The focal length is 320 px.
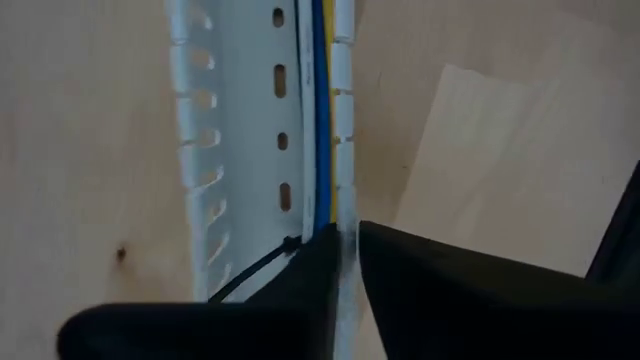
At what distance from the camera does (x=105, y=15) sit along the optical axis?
125mm

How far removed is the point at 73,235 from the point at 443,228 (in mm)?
169

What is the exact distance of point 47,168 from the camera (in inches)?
5.32

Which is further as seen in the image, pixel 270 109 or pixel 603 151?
pixel 603 151

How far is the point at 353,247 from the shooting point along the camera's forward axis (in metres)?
0.10

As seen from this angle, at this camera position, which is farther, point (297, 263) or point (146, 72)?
point (146, 72)

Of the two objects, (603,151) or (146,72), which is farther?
(603,151)

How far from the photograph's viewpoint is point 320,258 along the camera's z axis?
7.2 cm

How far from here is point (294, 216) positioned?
14.2 centimetres

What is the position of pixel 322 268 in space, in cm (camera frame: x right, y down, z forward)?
(0.0, 1.7, 6.6)

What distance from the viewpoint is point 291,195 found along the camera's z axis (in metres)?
0.14

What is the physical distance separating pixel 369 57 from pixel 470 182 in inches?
2.94

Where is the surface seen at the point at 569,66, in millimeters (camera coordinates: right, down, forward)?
(112, -53, 146)

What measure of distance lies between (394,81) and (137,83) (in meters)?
0.11

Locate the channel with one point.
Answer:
(345, 204)

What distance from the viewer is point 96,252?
14.3 cm

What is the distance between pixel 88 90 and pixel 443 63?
14.9 cm

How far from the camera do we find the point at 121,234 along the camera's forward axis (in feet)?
0.47
